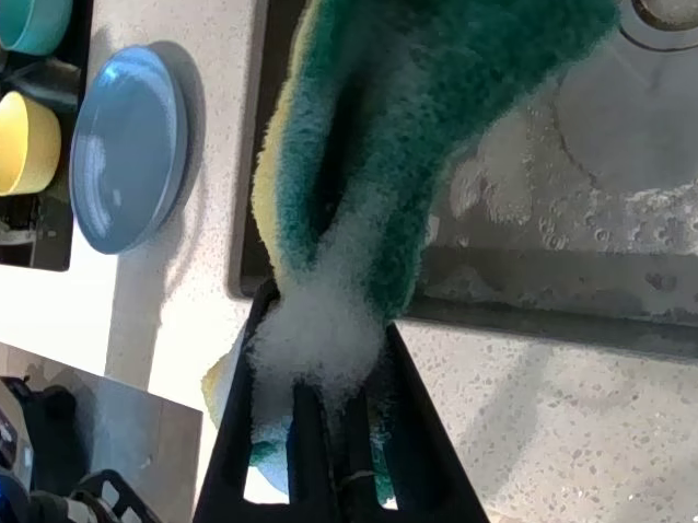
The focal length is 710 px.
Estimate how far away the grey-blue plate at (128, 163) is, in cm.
68.6
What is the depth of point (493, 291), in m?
0.644
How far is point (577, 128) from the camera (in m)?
0.587
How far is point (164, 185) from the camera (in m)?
0.671
